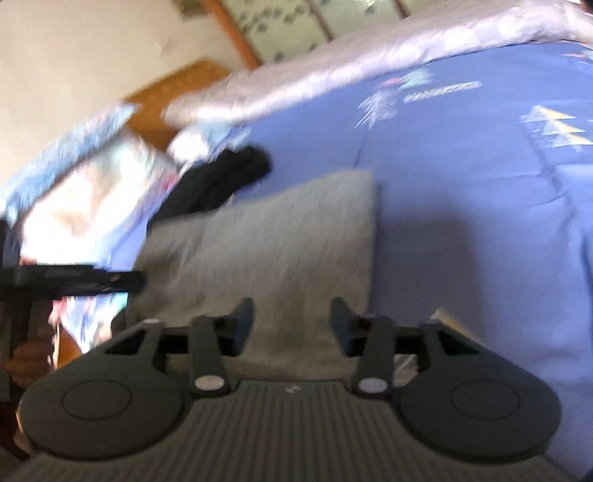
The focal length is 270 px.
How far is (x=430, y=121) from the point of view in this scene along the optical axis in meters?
0.369

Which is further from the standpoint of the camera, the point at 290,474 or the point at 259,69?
the point at 259,69

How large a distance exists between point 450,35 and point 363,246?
2.462ft

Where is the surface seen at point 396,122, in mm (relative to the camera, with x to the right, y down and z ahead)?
(178, -196, 420)

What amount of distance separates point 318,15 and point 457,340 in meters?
2.302

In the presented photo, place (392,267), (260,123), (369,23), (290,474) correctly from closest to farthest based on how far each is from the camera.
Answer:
(290,474), (392,267), (260,123), (369,23)

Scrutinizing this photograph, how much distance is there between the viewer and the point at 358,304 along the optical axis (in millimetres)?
196

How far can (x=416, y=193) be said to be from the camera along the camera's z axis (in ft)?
0.876

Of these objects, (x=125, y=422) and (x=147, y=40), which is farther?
(x=147, y=40)

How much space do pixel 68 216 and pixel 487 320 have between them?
89.6 centimetres

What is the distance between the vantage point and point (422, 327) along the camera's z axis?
8.2 centimetres

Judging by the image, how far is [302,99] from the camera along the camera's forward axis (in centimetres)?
87.0

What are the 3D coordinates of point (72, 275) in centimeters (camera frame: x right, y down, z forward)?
(-27.3, 4.6, 26.3)

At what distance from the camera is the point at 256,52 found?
1.993 meters

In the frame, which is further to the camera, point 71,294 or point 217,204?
point 217,204

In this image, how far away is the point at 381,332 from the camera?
8.2cm

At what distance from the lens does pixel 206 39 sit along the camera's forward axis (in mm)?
1610

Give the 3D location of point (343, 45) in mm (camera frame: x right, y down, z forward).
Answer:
(239, -903, 1058)

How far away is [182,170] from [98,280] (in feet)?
2.613

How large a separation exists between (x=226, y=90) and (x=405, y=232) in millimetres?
1342

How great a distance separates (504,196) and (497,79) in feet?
1.253

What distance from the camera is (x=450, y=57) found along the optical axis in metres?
0.565

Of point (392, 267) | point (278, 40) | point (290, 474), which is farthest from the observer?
point (278, 40)
